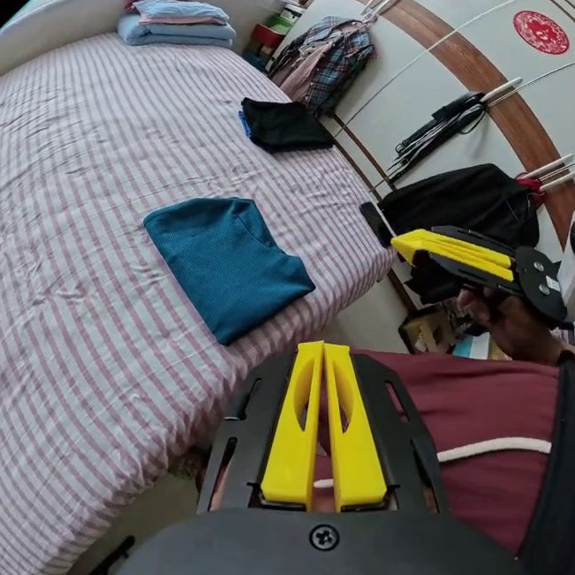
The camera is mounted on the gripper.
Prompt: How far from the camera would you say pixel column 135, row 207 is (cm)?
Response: 46.3 cm

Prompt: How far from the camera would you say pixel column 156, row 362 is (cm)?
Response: 37.1 cm

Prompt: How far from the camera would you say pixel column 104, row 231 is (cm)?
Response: 41.3 cm

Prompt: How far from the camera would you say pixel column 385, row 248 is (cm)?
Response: 80.6 cm

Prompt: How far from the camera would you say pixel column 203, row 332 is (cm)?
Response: 43.0 cm

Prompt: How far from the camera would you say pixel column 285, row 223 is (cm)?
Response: 62.9 cm

